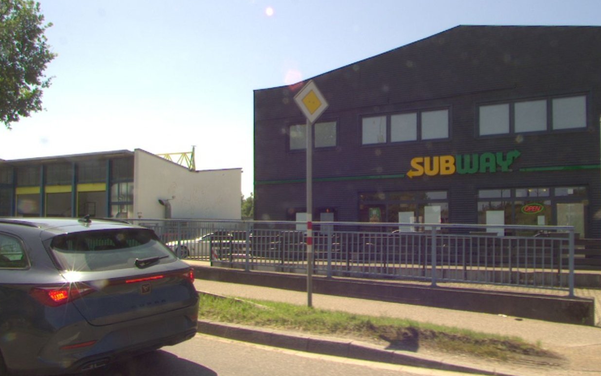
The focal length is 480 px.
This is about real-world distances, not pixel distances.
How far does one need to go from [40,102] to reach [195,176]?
21232 mm

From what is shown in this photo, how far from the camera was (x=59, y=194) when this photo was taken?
40555mm

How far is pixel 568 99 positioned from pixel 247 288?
1249 cm

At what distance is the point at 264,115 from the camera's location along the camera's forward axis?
69.1 feet

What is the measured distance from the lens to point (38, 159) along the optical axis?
34.1 m

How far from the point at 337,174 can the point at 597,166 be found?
9.15 metres

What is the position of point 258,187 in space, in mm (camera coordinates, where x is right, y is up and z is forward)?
(-1785, 23, 20963)

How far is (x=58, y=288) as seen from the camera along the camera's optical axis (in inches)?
150

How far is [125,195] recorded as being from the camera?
104 ft

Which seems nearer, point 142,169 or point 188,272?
point 188,272

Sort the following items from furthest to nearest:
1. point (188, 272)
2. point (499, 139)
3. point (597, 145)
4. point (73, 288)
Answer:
point (499, 139), point (597, 145), point (188, 272), point (73, 288)

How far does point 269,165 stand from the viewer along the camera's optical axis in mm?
20784

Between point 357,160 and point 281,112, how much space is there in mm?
4154

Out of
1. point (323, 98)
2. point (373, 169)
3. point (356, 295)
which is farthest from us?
point (373, 169)

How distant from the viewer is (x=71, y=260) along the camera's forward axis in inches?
159

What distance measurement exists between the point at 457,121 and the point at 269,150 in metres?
7.93

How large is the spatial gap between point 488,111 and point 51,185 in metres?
29.8

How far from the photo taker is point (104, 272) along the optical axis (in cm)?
403

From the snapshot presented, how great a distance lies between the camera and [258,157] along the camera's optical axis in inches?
832

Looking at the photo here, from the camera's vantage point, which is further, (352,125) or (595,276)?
(352,125)

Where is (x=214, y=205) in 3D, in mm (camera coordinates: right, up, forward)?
(-6383, -1264, 36852)

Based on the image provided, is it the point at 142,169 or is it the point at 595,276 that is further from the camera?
the point at 142,169

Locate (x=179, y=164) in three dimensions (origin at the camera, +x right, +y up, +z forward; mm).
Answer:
(-8142, 1500, 33563)
